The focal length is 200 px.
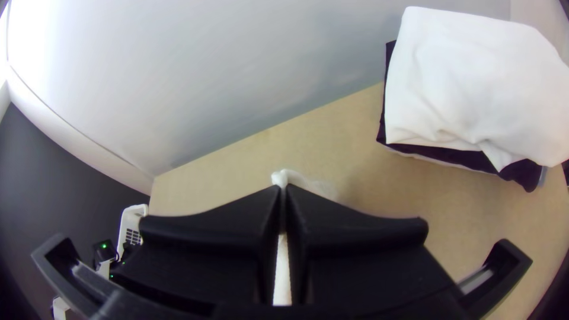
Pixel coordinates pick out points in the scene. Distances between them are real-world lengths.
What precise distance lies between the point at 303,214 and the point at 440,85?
22.9cm

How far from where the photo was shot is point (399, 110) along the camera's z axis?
0.216 metres

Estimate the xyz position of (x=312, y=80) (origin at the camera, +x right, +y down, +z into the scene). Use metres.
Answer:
(0.074, -0.150, 0.538)

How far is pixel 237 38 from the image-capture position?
0.428 m

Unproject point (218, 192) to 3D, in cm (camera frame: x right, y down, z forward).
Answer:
(-16.8, 14.4, 48.1)

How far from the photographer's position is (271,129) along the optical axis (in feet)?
1.621

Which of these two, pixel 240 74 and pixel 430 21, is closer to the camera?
pixel 430 21

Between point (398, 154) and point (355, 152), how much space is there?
7.8 cm

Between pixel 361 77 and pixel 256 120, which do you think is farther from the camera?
pixel 256 120

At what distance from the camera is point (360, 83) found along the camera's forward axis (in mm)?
540

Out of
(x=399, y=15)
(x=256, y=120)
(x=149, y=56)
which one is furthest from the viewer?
(x=256, y=120)

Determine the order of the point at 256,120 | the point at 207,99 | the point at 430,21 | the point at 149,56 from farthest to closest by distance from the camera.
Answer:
the point at 256,120 > the point at 207,99 > the point at 149,56 > the point at 430,21

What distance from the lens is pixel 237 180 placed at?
0.468m

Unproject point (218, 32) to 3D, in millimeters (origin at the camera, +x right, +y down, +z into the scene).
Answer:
(-154, -239, 412)

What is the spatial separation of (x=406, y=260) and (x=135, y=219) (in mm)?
1247

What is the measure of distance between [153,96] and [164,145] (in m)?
0.297

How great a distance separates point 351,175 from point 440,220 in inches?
6.80

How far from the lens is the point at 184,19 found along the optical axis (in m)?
0.369

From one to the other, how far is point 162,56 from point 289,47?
33.7 centimetres

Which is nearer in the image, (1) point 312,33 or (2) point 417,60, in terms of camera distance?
(2) point 417,60

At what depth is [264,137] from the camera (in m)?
0.492

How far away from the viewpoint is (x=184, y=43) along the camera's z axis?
1.384ft

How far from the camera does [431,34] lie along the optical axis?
195 millimetres
